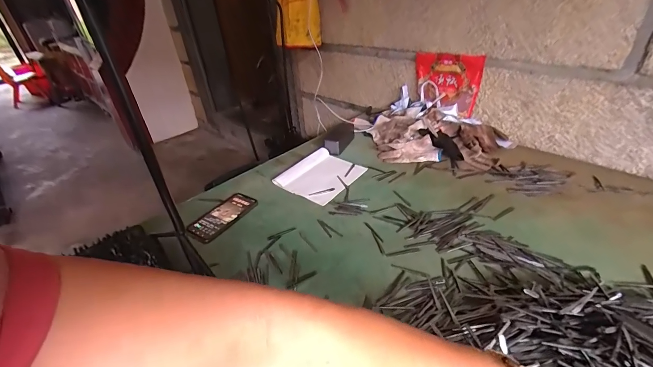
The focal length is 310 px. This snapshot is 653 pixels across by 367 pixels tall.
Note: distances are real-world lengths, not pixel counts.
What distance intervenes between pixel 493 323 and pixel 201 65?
8.922 feet

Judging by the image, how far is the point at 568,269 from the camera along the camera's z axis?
21.17 inches

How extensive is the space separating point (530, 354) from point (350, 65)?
3.506 feet

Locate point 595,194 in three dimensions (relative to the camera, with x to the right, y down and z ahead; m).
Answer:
(0.596, 0.025, 0.693)

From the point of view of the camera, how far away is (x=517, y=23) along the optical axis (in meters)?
0.81

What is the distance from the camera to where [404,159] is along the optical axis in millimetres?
886

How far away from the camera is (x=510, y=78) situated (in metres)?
0.86

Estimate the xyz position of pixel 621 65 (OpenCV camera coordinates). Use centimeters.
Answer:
(65.3, -26.3, 69.4)

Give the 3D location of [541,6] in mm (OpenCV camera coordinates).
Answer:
(511, -420, 743)

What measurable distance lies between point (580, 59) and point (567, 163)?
25.3 cm

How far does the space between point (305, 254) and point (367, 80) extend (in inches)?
32.13

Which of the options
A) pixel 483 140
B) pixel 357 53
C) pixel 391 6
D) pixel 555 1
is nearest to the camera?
pixel 555 1

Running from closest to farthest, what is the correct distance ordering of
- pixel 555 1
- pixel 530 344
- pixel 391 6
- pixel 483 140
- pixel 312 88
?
pixel 530 344
pixel 555 1
pixel 483 140
pixel 391 6
pixel 312 88

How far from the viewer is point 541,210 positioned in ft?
2.18

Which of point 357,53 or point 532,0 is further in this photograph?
point 357,53

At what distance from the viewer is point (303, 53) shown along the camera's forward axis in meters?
1.31

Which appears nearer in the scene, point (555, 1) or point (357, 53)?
point (555, 1)

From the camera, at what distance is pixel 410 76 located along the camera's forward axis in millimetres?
1084

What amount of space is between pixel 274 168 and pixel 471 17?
68.8 centimetres

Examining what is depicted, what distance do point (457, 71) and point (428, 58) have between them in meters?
0.12

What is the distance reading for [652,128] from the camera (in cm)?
70.7

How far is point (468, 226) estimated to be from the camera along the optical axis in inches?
25.49

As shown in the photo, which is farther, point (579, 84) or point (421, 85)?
point (421, 85)
